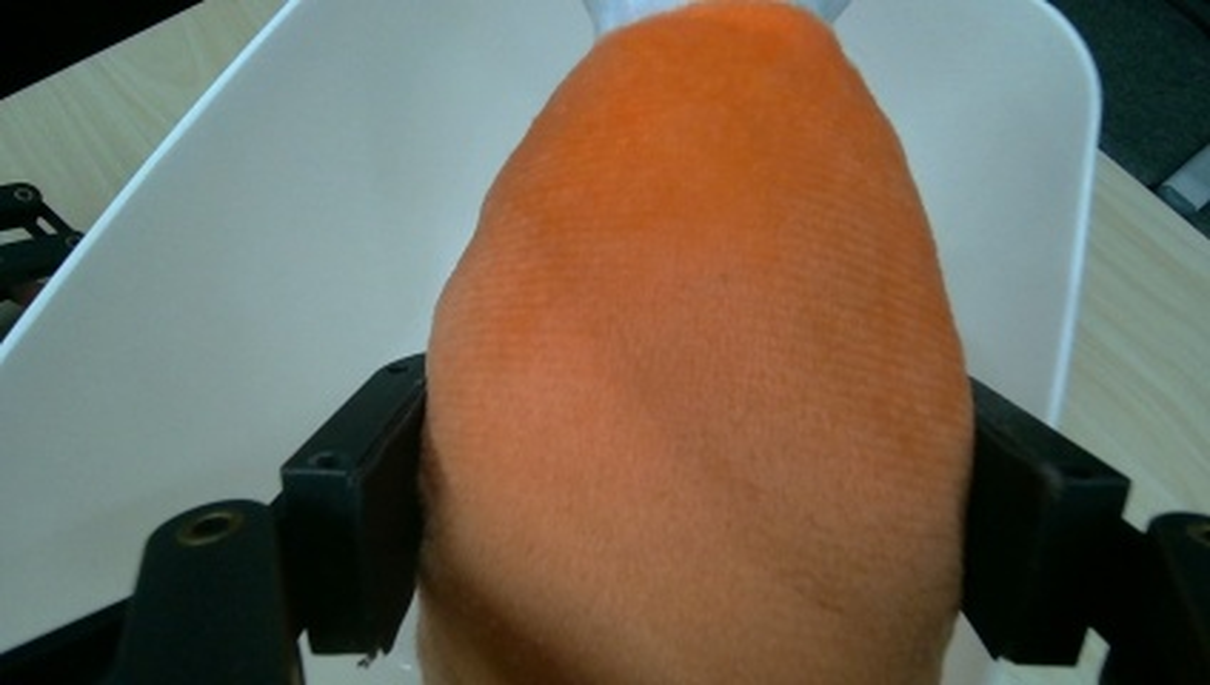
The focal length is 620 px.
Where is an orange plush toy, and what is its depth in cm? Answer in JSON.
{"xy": [700, 375], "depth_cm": 6.6}
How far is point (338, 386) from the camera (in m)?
0.24
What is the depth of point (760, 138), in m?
0.07
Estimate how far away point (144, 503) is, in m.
0.17
